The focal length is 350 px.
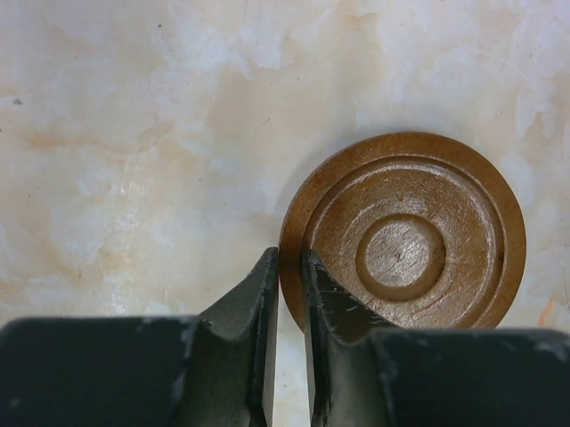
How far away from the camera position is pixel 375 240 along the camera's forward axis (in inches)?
6.13

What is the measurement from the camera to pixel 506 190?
153mm

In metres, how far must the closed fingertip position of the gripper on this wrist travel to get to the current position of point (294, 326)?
0.039

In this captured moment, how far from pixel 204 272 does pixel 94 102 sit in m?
0.087

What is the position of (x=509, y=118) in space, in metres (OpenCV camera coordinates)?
(0.099, -0.043, 0.155)

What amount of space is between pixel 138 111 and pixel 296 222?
0.083m

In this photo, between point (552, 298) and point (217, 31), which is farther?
point (552, 298)

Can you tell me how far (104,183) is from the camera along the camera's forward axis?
0.152 m

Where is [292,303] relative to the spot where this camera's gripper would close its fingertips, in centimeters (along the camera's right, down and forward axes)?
(0.0, 2.1, 0.7)

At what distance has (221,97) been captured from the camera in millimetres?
148

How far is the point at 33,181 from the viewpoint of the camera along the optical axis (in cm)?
15.0

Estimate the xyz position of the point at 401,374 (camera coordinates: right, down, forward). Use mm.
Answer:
(10, 14, 31)

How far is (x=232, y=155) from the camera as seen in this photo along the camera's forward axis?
0.152m

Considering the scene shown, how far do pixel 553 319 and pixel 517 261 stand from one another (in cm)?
4.4

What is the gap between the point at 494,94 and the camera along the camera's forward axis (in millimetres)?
153

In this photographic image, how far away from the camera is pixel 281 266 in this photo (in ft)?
0.504

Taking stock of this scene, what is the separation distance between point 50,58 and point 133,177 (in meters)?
0.058

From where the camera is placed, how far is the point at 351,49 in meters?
0.147

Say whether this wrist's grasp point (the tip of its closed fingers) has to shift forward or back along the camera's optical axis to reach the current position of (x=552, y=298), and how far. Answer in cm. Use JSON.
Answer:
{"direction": "forward", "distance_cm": 1.9}

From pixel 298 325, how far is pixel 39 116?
0.145 meters

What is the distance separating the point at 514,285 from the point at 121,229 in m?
0.181

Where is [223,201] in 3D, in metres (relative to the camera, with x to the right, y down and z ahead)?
(-0.030, -0.006, 0.155)

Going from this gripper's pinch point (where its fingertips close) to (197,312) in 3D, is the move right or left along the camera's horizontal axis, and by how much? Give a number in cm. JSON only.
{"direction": "left", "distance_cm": 4.4}
